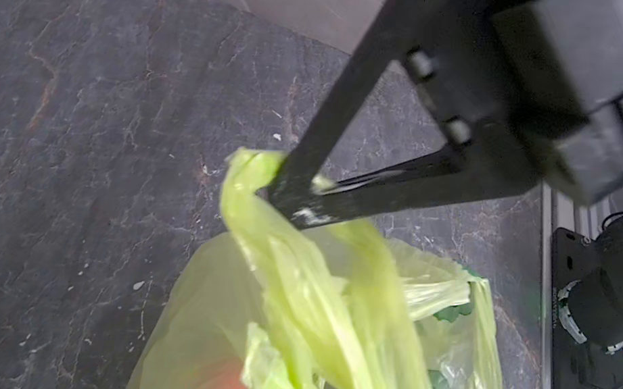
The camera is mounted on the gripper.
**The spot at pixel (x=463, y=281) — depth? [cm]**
20.0 cm.

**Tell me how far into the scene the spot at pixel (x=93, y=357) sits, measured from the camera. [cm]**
35.8 cm.

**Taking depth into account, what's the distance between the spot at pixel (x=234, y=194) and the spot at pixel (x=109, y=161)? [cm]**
36.4 cm.

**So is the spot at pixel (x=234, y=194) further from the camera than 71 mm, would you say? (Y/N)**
Y.

